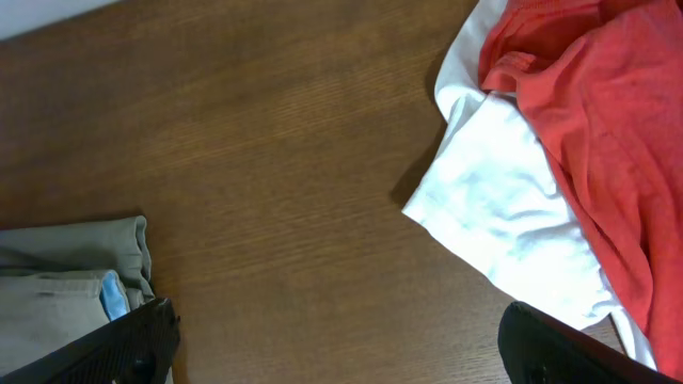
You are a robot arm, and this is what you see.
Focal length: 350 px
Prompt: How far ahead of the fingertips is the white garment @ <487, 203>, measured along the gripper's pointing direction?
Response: About 14 cm, forward only.

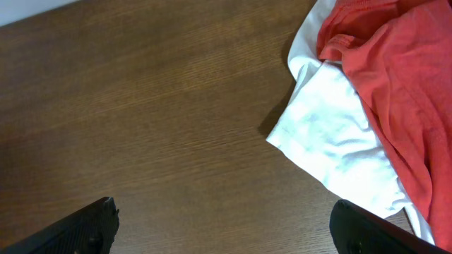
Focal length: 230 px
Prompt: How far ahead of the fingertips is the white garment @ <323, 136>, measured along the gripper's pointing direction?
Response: About 14 cm, forward only.

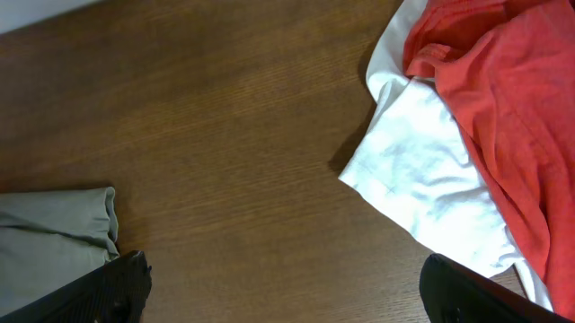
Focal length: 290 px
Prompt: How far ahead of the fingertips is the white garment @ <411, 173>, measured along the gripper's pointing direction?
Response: About 14 cm, forward only.

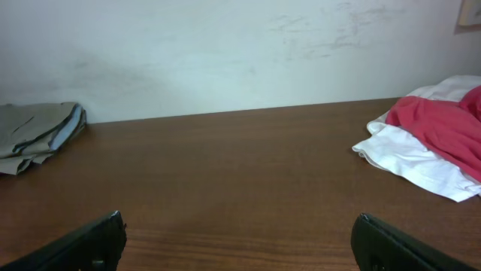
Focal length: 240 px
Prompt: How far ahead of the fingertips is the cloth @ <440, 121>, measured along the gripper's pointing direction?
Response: About 30 cm, forward only.

